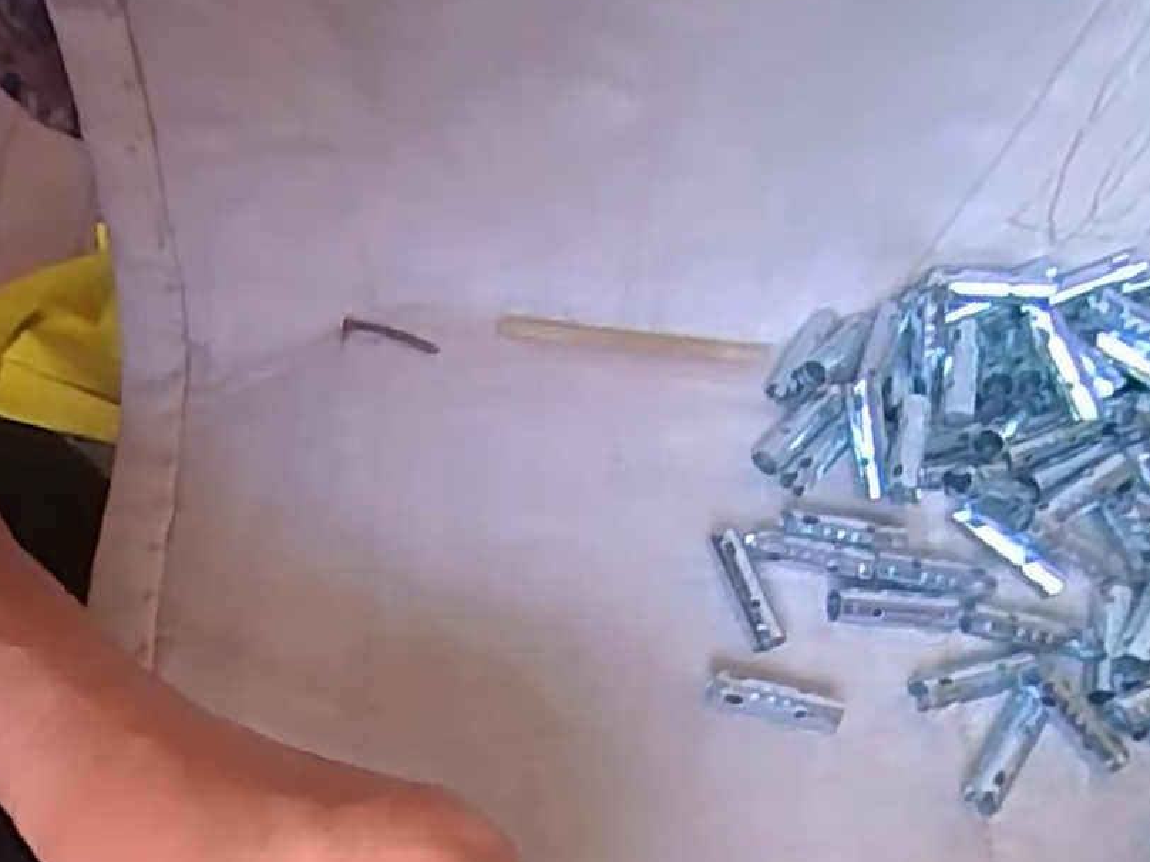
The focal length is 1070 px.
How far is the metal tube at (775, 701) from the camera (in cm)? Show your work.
Opposite edges: (706, 685), (842, 719)
Actual span ≈ 4.1 cm
Span in the image = √((842 − 706)² + (719 − 685)²) = 140 px
Distance from the camera = focal length × actual span ÷ span in the image = 1070 × 4.1 ÷ 140 = 31.3 cm
